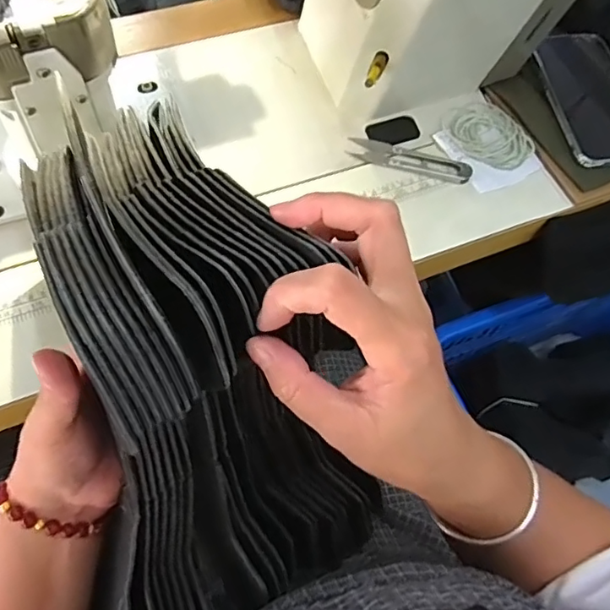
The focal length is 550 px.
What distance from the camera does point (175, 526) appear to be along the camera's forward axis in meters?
0.300

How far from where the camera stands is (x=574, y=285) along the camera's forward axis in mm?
578

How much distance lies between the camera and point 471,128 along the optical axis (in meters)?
0.551

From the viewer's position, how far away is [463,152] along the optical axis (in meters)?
0.538

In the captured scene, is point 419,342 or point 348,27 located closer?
point 419,342

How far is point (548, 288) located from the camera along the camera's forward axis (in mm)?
579

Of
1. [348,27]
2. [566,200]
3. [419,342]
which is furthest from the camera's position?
[566,200]

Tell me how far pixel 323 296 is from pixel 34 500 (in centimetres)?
19.8

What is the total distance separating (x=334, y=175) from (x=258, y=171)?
73mm

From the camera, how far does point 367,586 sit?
0.884 ft

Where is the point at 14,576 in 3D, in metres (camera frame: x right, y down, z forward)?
(-0.156, 0.143, 0.294)

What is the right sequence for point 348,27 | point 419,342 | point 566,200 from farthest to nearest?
point 566,200 → point 348,27 → point 419,342

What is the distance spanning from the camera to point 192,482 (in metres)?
0.298

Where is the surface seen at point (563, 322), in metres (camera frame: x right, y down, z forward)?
(0.400, 0.021, 0.898)

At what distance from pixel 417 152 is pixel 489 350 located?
37.3cm

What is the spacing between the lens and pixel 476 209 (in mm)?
520

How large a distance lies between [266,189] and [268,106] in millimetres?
84

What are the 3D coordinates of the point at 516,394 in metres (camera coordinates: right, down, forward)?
(0.284, 0.116, 0.783)

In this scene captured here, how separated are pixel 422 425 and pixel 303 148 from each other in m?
0.344

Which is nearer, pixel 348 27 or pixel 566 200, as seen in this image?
pixel 348 27

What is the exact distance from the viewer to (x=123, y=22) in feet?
1.717

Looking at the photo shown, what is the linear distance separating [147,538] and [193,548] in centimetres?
3.1
